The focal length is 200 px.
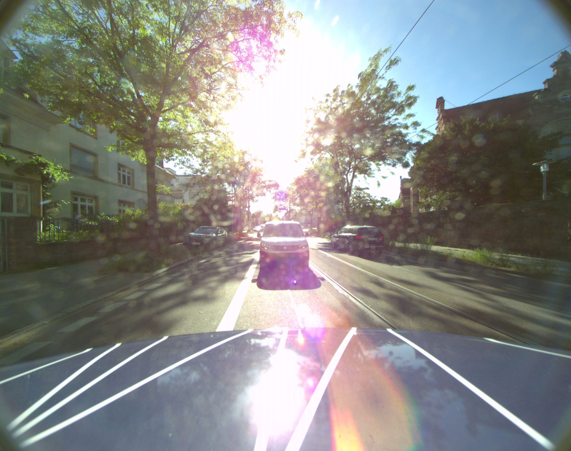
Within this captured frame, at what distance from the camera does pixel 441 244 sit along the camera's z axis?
12410 mm

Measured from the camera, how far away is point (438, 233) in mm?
12676

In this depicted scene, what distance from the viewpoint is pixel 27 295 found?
4.81 meters

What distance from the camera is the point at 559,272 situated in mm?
6267

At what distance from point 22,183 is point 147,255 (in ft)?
25.5

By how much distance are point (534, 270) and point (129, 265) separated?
1305 cm

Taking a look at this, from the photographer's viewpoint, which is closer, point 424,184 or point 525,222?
point 525,222

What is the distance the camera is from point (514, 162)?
1212 centimetres

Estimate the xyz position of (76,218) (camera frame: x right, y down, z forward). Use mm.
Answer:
(-16510, -746, 15729)

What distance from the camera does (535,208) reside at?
8.00 m

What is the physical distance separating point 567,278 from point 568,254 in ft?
8.28

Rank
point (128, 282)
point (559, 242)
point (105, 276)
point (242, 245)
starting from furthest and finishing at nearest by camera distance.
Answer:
point (242, 245)
point (559, 242)
point (105, 276)
point (128, 282)

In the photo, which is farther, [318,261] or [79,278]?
[318,261]

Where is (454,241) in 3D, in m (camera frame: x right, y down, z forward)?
(9.61, 0.77, 11.49)

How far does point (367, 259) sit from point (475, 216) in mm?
6143

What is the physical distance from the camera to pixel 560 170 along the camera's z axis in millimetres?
12203

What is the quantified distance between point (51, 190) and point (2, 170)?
3.43 metres

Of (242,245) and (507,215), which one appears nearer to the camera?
(507,215)

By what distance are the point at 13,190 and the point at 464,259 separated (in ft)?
75.3

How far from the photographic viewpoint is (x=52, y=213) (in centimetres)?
1189

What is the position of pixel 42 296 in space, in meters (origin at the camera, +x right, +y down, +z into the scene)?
(-5.89, 1.65, 4.84)

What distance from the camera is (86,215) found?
47.0ft

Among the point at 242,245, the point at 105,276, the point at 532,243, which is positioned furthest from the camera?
the point at 242,245
